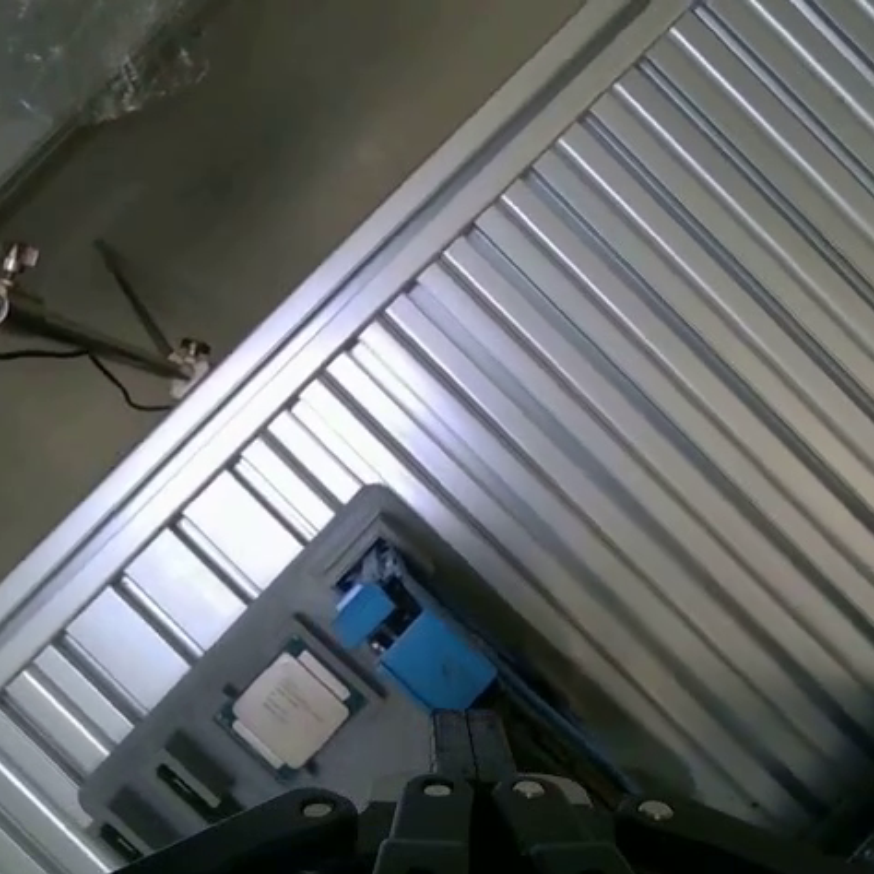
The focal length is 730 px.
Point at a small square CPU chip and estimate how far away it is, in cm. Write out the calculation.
Location: (292, 703)
Opposite edges: (253, 751), (328, 670)
Size in the image = sqrt((328 - 253)^2 + (751 - 670)^2) = 110 px
Real size ≈ 5.0 cm
Distance = focal length * real size / size in the image = 730 * 5.0 / 110 = 33.2 cm
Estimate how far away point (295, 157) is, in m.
1.214
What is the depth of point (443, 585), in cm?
34.5
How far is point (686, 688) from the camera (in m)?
0.348
